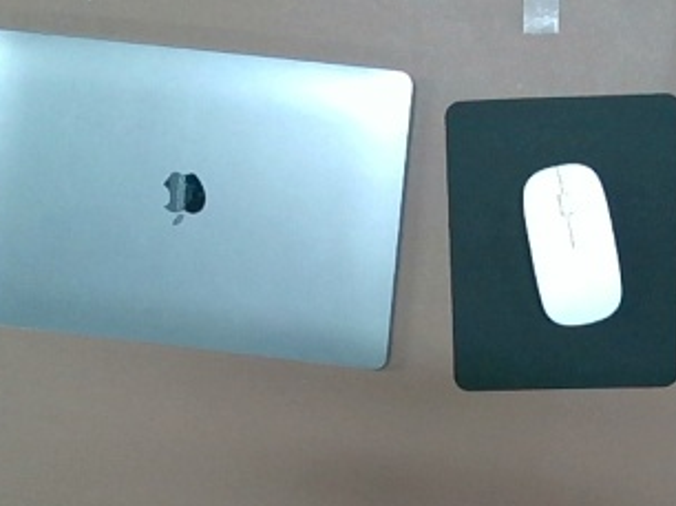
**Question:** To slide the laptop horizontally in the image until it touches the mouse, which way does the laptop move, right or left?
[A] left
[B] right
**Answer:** [B] right

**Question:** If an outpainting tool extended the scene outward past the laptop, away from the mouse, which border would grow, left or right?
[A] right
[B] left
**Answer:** [B] left

